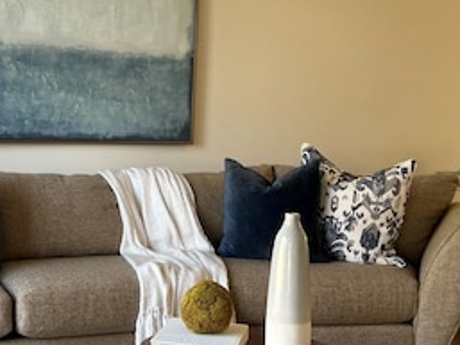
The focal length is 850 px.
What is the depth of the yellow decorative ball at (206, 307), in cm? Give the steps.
Opposite edges: (206, 279), (206, 335)
Real span ≈ 15.2 cm
Span in the image = 335 − 279 = 56 px
Distance from the camera = focal length × real span ÷ span in the image = 850 × 15.2 ÷ 56 = 230.7 cm
